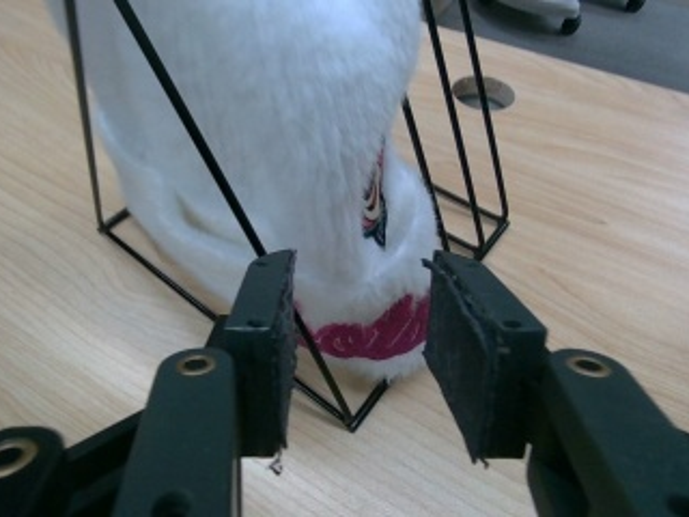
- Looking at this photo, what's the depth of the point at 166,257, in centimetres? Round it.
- About 26 centimetres.
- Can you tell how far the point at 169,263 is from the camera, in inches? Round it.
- 10 inches.
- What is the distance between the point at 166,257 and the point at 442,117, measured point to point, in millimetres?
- ~226 millimetres
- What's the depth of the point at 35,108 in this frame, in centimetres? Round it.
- Depth: 35 centimetres.
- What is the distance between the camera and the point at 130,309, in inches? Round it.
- 10 inches or so.
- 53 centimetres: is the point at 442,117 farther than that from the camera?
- No
